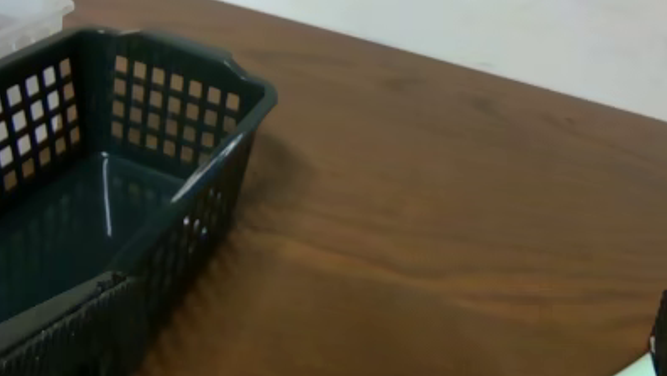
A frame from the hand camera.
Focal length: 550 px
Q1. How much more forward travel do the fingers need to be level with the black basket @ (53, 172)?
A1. 8.1 inches

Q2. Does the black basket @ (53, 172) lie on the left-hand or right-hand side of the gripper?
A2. Left

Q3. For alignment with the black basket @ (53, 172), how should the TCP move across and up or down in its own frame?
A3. 8.0 inches left / 3.5 inches down

